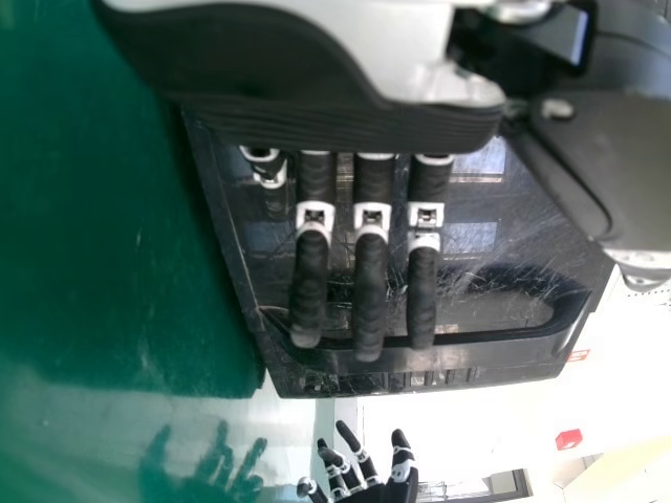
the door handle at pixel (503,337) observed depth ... 0.25 m
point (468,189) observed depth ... 0.20 m
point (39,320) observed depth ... 0.10 m
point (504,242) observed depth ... 0.22 m
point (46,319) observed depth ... 0.10 m
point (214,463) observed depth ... 0.21 m
